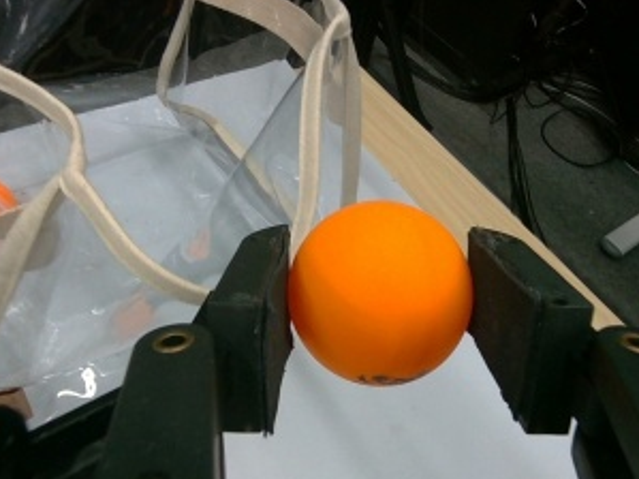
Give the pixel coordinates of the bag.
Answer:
(103, 195)

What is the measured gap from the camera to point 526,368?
7.2 centimetres

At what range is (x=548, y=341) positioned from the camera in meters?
0.07

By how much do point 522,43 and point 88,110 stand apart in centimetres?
144.3

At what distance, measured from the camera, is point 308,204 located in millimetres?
190

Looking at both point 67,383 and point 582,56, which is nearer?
point 67,383

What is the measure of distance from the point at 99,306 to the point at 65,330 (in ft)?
0.08

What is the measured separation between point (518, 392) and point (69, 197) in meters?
0.16

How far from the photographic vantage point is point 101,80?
0.39 metres

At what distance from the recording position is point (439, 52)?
61.70 inches

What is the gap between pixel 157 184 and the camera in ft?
1.31

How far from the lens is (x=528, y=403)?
0.07 m

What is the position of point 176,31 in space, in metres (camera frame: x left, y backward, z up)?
(0.107, -0.351, 0.156)

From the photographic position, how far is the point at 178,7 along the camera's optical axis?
1.186 ft

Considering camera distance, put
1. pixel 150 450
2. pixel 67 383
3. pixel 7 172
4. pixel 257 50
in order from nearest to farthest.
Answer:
pixel 150 450 → pixel 67 383 → pixel 7 172 → pixel 257 50

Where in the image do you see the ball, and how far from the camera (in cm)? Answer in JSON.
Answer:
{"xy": [381, 291], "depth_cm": 8.5}

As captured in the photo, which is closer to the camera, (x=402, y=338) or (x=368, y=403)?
(x=402, y=338)

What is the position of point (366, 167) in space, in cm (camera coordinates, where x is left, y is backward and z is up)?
(-4.6, -44.4, 6.9)

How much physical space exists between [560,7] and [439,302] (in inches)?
71.98
